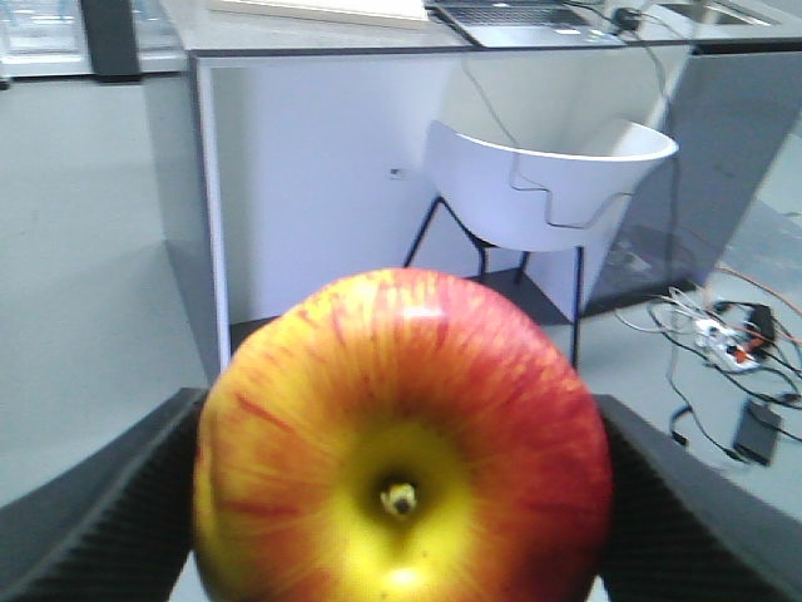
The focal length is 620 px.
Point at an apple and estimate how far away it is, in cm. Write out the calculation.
Position in the image: (414, 415)
Edge pixels: (199, 435), (605, 435)
Span in the image = 605 - 199 = 406 px
Actual span: about 6.7 cm
Distance = focal length * actual span / span in the image = 620 * 6.7 / 406 = 10.2 cm
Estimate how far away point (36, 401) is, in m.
1.53
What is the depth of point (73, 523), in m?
0.08
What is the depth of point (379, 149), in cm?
161.3
